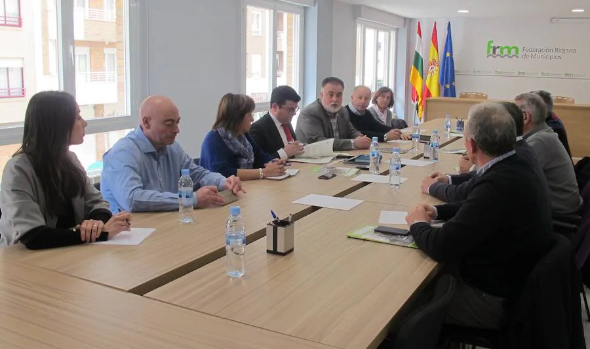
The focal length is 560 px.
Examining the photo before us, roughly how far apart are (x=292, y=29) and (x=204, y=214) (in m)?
6.59

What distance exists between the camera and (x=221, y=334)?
1.44 meters

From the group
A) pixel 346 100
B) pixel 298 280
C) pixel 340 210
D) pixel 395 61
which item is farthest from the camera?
pixel 395 61

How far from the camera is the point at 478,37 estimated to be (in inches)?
488

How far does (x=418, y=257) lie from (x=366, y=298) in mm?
465

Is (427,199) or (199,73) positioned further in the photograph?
(199,73)

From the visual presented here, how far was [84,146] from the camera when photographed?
5.37 m

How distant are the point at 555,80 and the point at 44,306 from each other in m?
12.3

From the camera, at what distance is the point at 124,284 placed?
1773 millimetres

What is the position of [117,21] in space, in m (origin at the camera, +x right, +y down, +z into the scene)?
(-1.73, -1.48, 5.39)

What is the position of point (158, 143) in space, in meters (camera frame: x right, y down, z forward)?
(-0.72, -0.16, 2.92)

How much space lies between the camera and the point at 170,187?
3.10m

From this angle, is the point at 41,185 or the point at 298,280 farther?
the point at 41,185

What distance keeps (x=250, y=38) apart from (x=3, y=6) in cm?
370

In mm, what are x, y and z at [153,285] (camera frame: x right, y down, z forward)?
(-462, 360, 1810)

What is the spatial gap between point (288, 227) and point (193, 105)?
4383 millimetres

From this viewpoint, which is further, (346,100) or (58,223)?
(346,100)

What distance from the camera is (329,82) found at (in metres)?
4.93

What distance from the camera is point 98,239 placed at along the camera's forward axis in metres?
2.21

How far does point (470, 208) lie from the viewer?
2010 millimetres

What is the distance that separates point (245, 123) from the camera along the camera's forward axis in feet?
11.7

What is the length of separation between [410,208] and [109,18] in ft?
12.5

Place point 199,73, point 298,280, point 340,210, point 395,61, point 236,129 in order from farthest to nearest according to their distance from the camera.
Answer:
point 395,61 > point 199,73 > point 236,129 > point 340,210 > point 298,280
